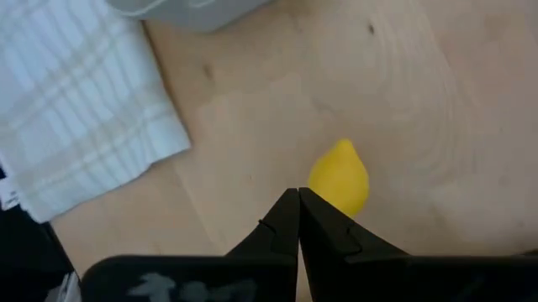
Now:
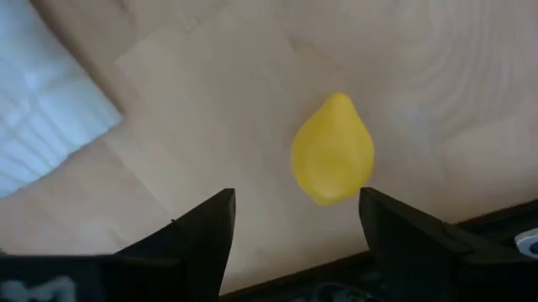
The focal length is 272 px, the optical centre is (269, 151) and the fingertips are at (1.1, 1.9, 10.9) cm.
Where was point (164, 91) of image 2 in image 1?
[223, 131]
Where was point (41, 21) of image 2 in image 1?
[161, 80]
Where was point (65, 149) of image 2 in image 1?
[149, 160]
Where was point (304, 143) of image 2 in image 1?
[320, 174]
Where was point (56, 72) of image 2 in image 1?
[161, 110]
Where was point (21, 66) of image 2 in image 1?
[143, 104]
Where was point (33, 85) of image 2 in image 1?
[147, 115]
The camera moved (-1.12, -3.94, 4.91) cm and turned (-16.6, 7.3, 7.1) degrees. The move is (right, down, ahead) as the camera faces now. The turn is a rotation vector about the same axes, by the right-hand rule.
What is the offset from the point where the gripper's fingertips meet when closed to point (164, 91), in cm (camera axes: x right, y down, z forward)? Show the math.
Same point in image 1: (223, 131)
Lens distortion: small
Without the rotation = (223, 131) rotated by (16.6, -7.3, -7.1) degrees = (174, 55)
Parallax in y = 55 - 91 = -36 px
Pixels from centre = 55 - 151 = -96 px
Depth = (focal length * move down - pixels from centre * move ahead) / parallax = (272 * (-3.94) - (-96) * 4.91) / (-36) = (-1071.68 - (-471.36)) / (-36) = -600.32 / (-36) = 16.7 cm
Right of the camera = (x - centre x) * depth / focal length = (164 - 269) * 16.7 / 272 = -6.4 cm
Down from the camera = (y - centre y) * depth / focal length = (91 - 151) * 16.7 / 272 = -3.7 cm
Offset = (right, down, depth) - fingertips = (-6.4, -3.7, 16.7) - (1.1, 1.9, 10.9) = (-7.5, -5.6, 5.8) cm
Between the fingers? no
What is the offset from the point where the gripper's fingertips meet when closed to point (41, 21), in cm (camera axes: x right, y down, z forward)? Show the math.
Same point in image 1: (161, 80)
Lens distortion: small
Without the rotation = (161, 80) rotated by (16.6, -7.3, -7.1) degrees = (86, -2)
Parallax in x = 86 - 41 = 45 px
Pixels from centre = 86 - 269 = -183 px
Depth = (focal length * move right - pixels from centre * move ahead) / parallax = (272 * (-1.12) - (-183) * 4.91) / 45 = (-304.64 - (-898.53)) / 45 = 593.89 / 45 = 13.2 cm
Right of the camera ~ -11.2 cm
Down from the camera ~ -6.4 cm
Offset = (right, down, depth) - fingertips = (-11.2, -6.4, 13.2) - (1.1, 1.9, 10.9) = (-12.3, -8.3, 2.3) cm
Between the fingers? no
